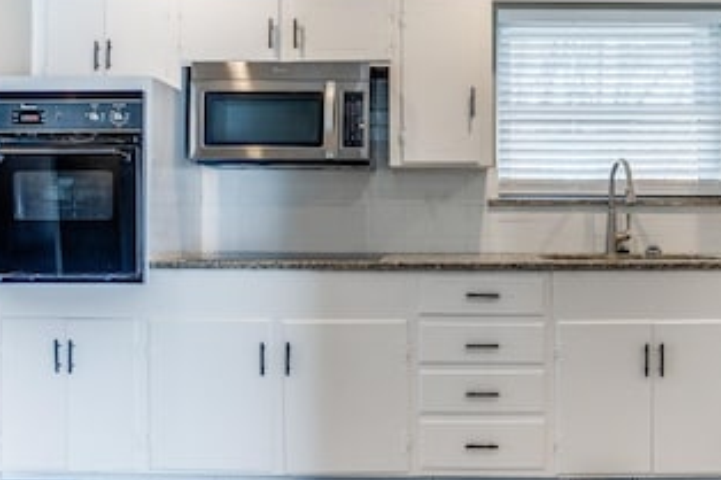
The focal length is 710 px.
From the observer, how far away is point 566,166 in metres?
3.40

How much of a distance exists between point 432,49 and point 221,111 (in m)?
0.96

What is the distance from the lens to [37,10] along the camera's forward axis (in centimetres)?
335

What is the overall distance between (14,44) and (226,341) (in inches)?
62.8

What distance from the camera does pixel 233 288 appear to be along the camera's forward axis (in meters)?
2.92

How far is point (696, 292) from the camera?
271 centimetres

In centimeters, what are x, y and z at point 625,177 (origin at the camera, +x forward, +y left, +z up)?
(329, -129, 30)

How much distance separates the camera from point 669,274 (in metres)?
2.72

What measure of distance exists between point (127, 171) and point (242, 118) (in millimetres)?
526

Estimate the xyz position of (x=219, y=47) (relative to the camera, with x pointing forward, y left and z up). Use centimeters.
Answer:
(326, 62, 87)

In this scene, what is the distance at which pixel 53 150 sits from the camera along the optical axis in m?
2.92

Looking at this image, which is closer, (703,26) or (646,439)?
(646,439)

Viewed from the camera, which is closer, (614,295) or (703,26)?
(614,295)

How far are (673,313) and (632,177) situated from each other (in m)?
0.83

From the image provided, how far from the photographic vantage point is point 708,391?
2.71 meters

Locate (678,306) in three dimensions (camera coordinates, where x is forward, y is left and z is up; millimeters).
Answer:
(2718, -1274, -267)

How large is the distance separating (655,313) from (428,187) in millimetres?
1194

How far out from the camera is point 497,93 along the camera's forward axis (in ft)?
11.2

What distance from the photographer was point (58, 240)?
293 centimetres

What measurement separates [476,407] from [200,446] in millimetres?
1105
